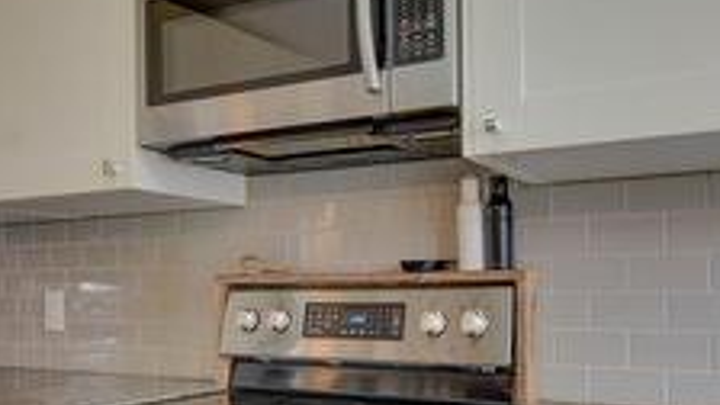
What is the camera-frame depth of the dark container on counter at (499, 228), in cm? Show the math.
Edge pixels: (499, 175), (499, 270)
Actual span parallel to the image plane ≈ 20.2 cm
Span in pixels = 270 - 175 = 95 px
Focal length ≈ 770 px
Distance = focal length × actual span / span in pixels = 770 × 20.2 / 95 = 163.7 cm
